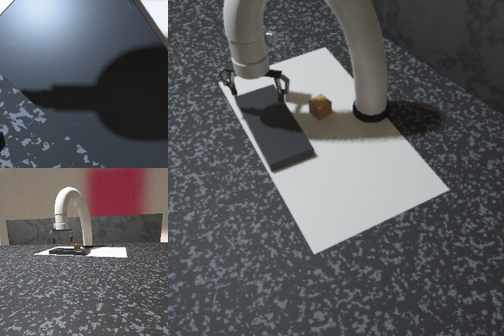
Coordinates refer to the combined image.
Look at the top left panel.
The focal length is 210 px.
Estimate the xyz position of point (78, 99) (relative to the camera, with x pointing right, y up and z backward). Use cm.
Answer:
(-0.4, -1.2, -16.4)

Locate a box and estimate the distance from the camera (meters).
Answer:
(105, 82), 0.157 meters

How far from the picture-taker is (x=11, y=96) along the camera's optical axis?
0.644 ft

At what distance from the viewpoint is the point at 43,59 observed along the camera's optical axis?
0.153 metres

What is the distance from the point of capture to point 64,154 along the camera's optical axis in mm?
222

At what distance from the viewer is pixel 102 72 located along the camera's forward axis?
0.154m

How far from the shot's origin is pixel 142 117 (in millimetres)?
168

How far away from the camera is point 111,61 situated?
5.91 inches

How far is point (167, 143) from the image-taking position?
178 mm

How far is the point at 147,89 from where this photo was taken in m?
0.158

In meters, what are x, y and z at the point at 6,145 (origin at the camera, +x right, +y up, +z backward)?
(-0.081, -0.065, -0.221)
